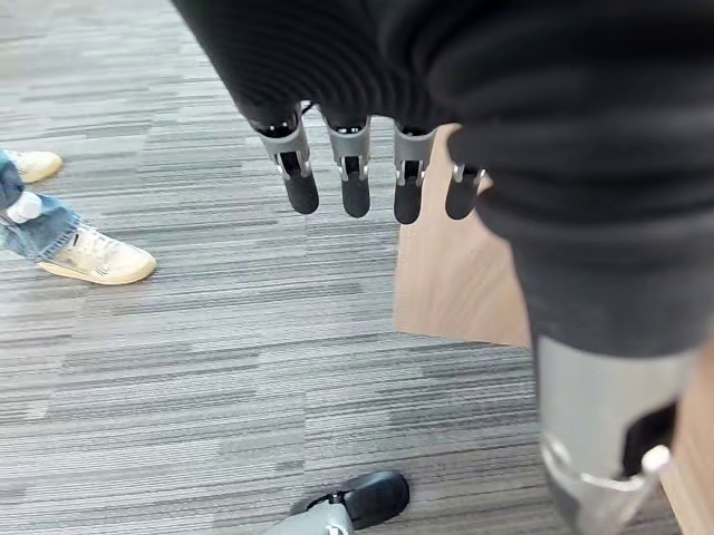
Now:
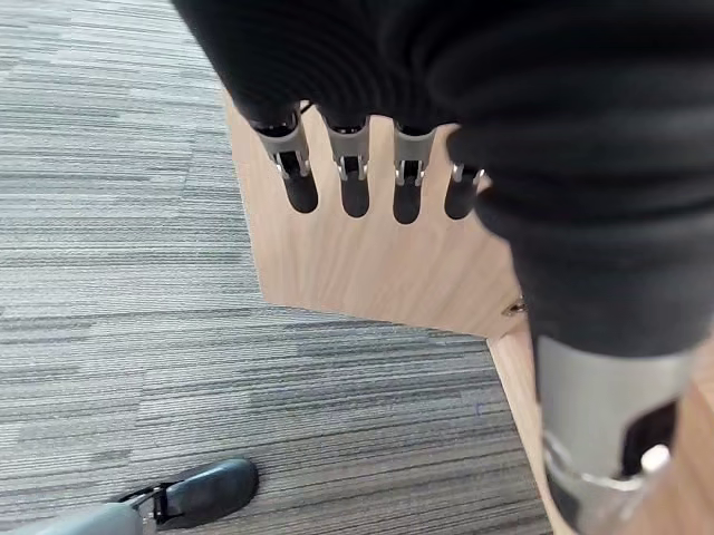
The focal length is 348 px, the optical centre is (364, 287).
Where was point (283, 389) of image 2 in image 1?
[416, 408]
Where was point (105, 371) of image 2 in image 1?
[275, 394]
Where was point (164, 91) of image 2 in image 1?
hidden
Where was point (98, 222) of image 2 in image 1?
[245, 265]
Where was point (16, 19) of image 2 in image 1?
[141, 81]
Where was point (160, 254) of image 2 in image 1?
[297, 290]
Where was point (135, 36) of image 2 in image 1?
hidden
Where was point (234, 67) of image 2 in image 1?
on the gripper
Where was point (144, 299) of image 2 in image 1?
[292, 331]
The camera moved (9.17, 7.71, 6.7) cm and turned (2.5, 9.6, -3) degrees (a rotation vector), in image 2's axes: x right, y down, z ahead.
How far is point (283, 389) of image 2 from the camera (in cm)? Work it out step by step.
Match in image 1: (416, 408)
Lens distortion: small
With the camera's turn undone = (416, 408) rotated by (-2.5, -9.6, 3) degrees = (351, 425)
Parallax in x = 351 - 283 = 68 px
Pixels from centre = 351 - 364 = -13 px
Depth = (focal length * move right - pixels from centre * move ahead) / parallax = (348 * 9.17 - (-13) * 6.7) / 68 = (3191.16 - (-87.1)) / 68 = 3278.26 / 68 = 48.2 cm
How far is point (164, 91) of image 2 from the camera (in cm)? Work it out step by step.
Match in image 1: hidden, so can't triangulate
Depth ~ 74.6 cm
